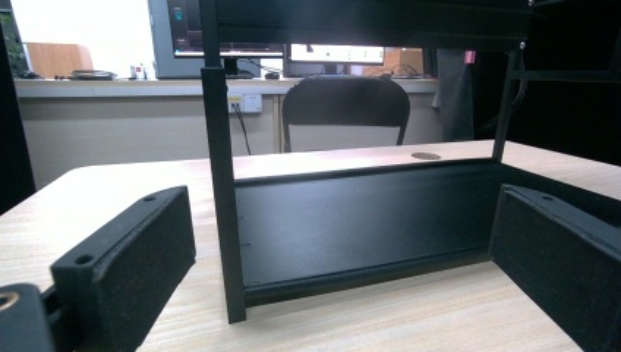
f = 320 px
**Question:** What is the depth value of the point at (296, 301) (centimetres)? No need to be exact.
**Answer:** 19 cm

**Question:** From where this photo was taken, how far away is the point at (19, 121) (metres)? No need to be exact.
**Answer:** 1.07 m

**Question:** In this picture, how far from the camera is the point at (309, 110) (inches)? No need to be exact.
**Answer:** 44 in

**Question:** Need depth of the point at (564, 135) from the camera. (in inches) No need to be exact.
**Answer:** 48 in

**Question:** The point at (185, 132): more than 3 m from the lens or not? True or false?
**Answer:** False

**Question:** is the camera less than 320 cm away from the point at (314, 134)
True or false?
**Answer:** True

